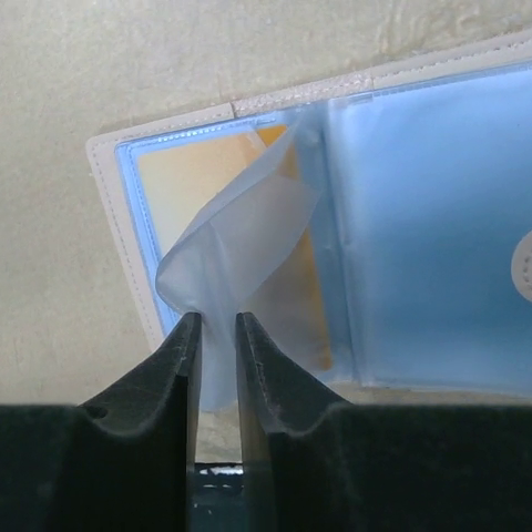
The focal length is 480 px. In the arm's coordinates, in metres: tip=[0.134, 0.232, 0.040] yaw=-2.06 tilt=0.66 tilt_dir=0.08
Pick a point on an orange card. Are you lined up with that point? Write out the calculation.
Orange card: pixel (188, 188)
Spot straight below the gripper: (223, 318)
Gap right in the image ≈ -0.023 m
Gap up in the image ≈ 0.035 m
Image right, in the arm's axes = (cos(yaw), sin(yaw)) = (cos(-2.06), sin(-2.06)) = (-0.470, -0.883)
Image up, in the arm's axes = (-sin(yaw), cos(yaw)) = (0.883, -0.470)
Move = gap right × image right + gap up × image up = -0.023 × (-0.470, -0.883) + 0.035 × (0.883, -0.470) = (0.042, 0.004) m
Goal = tip + move = (0.134, 0.232) + (0.042, 0.004) = (0.176, 0.236) m
Length of the move = √(0.042² + 0.004²) = 0.042 m
Lined up (within 0.02 m)? 0.042 ≥ 0.02, so no
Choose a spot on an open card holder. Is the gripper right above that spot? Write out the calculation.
Open card holder: pixel (454, 211)
Spot straight below the gripper: (223, 318)
Gap right in the image ≈ 0.063 m
Gap up in the image ≈ 0.035 m
Image right, in the arm's axes = (cos(yaw), sin(yaw)) = (cos(-2.06), sin(-2.06)) = (-0.470, -0.883)
Image up, in the arm's axes = (-sin(yaw), cos(yaw)) = (0.883, -0.470)
Move = gap right × image right + gap up × image up = 0.063 × (-0.470, -0.883) + 0.035 × (0.883, -0.470) = (0.001, -0.072) m
Goal = tip + move = (0.134, 0.232) + (0.001, -0.072) = (0.135, 0.160) m
Length of the move = √(0.001² + (-0.072)²) = 0.072 m
Lined up (within 0.02 m)? 0.072 ≥ 0.02, so no
